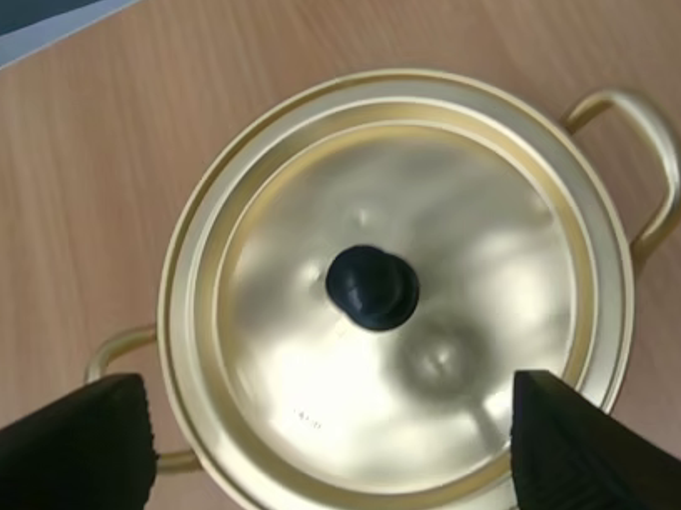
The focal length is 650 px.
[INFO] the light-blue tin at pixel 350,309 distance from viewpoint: No light-blue tin in view.
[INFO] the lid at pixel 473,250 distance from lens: 0.23 m.
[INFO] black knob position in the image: 374,289
